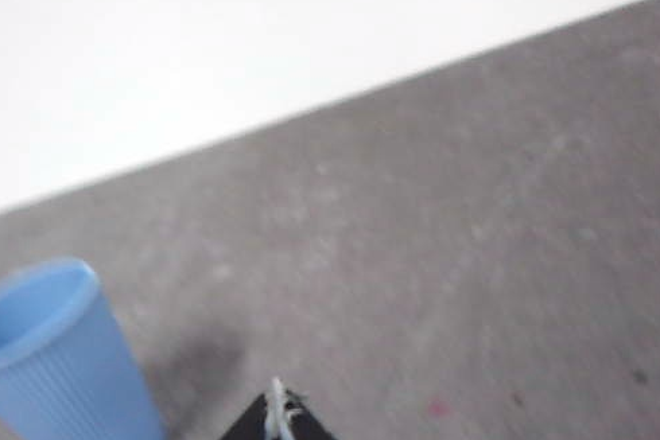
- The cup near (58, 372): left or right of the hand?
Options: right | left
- left
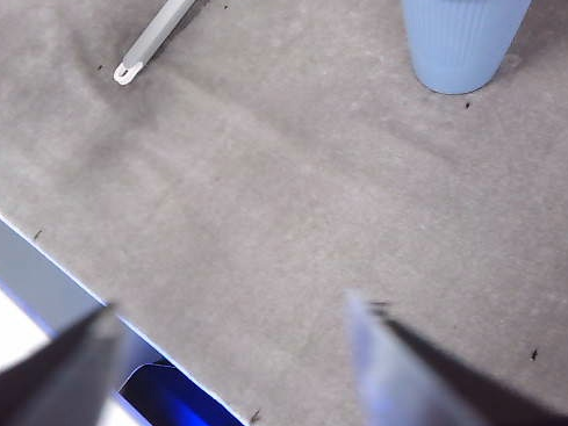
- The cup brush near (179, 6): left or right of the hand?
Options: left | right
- left
